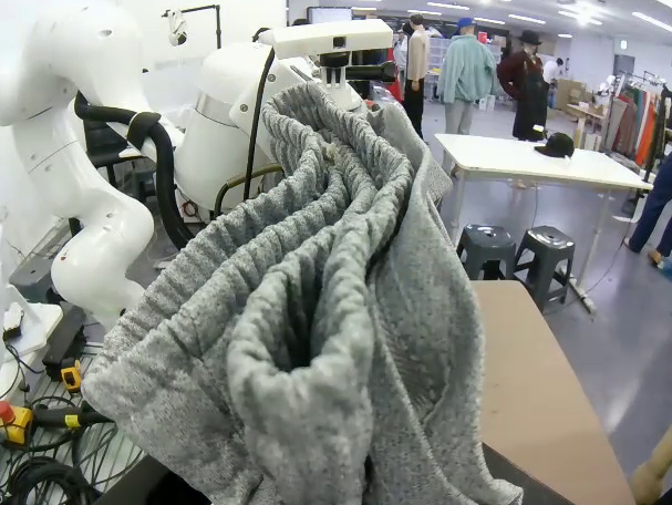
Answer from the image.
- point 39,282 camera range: 163 centimeters.
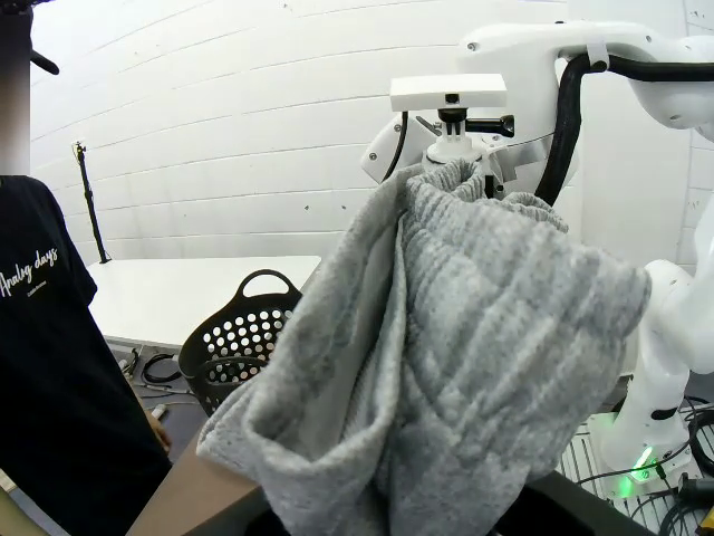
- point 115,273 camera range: 146 centimeters.
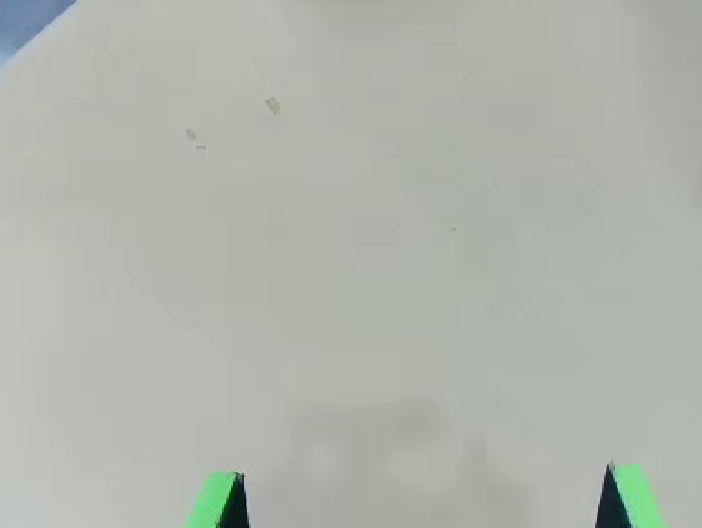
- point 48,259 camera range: 42 centimeters.
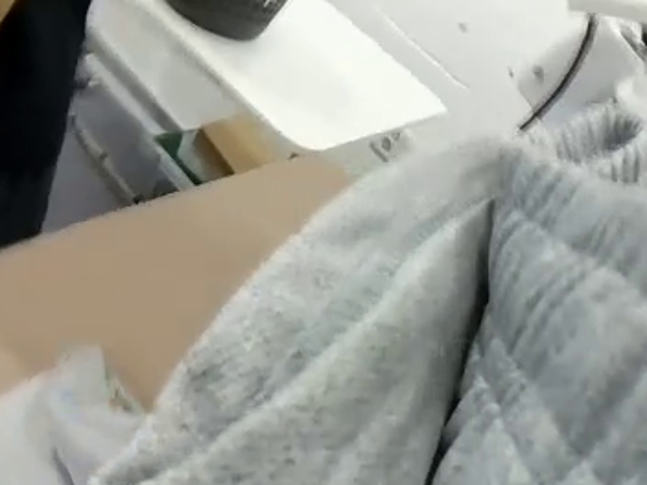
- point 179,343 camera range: 50 centimeters.
